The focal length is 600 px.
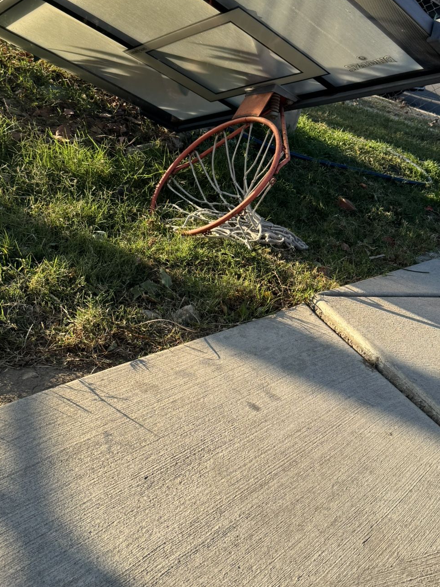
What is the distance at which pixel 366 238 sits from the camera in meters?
3.90

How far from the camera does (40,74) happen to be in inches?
178

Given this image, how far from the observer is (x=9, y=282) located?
8.73ft

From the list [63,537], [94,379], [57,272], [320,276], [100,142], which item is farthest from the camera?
[100,142]

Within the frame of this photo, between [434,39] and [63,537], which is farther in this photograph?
[434,39]

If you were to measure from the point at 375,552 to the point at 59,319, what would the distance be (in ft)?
5.01

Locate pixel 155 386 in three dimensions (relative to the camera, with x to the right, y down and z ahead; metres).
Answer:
(-0.23, 0.34, 2.23)

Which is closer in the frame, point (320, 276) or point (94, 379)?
point (94, 379)

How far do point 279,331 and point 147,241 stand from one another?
3.05 ft

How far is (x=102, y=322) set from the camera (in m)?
2.52

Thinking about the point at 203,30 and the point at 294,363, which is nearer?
the point at 294,363

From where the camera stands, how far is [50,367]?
230cm

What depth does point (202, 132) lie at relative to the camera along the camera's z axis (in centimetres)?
467

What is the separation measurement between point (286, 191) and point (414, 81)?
1.33 metres

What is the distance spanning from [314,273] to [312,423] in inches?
50.6

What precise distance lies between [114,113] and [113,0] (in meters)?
1.32

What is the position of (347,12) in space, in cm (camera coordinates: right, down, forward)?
(59, -130, 270)

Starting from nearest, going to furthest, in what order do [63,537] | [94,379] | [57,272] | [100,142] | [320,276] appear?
[63,537] < [94,379] < [57,272] < [320,276] < [100,142]

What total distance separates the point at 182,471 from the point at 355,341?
3.75ft

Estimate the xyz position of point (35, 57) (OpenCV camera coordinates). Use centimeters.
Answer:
(-143, -183, 466)

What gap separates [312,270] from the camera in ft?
10.9

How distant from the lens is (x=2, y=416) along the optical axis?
2.02 m

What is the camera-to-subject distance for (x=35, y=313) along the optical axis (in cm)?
253
